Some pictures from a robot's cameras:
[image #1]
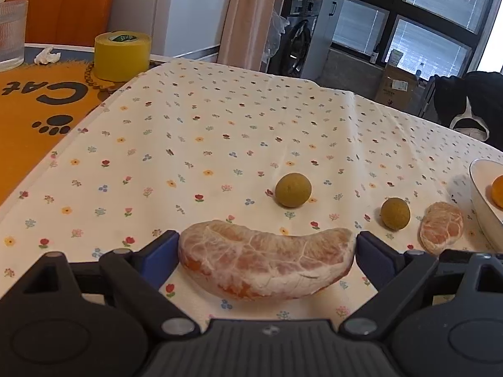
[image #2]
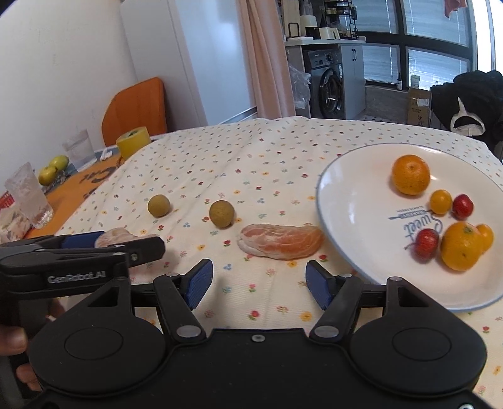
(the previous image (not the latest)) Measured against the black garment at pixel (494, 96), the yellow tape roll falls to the left in the image.
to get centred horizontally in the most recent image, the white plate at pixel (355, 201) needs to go left.
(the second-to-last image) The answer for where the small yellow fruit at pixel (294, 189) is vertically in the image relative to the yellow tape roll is down.
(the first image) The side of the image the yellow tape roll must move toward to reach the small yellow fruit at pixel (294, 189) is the right.
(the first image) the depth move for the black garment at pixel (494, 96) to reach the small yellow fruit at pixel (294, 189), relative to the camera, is closer
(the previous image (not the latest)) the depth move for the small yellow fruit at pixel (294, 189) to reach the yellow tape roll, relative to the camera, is farther
